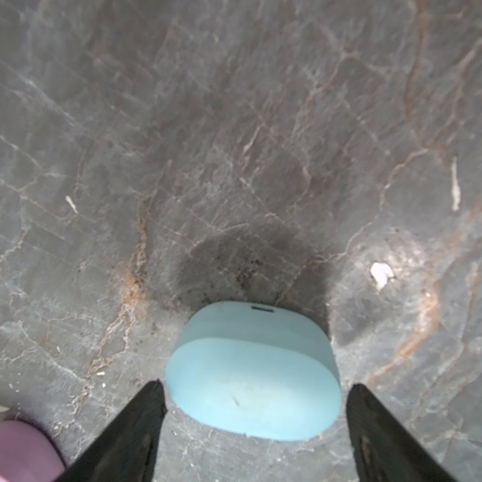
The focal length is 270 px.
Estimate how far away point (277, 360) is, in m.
0.08
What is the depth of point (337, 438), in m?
0.13
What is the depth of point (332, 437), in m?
0.13
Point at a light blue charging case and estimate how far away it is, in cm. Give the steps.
Location: (253, 378)
Edges: (172, 355), (339, 385)
Apparent size = √((339 − 172)² + (385 − 355)²) = 170 px
Real size ≈ 5.4 cm
Distance = focal length × real size ÷ apparent size = 270 × 5.4 ÷ 170 = 8.6 cm
